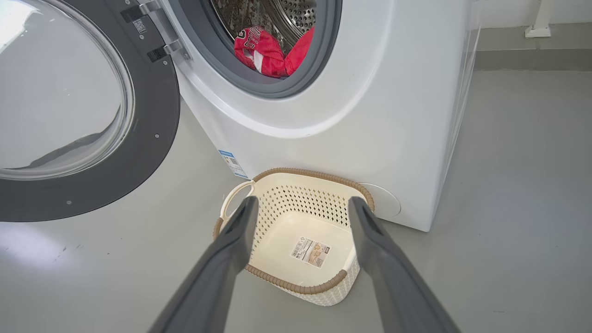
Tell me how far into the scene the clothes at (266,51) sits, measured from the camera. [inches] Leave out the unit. 17
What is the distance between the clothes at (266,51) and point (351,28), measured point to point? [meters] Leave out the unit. 0.22
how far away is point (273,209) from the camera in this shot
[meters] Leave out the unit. 0.56
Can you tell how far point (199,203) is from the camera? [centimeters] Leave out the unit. 73
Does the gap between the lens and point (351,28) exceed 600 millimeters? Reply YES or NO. NO
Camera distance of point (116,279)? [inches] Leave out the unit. 24
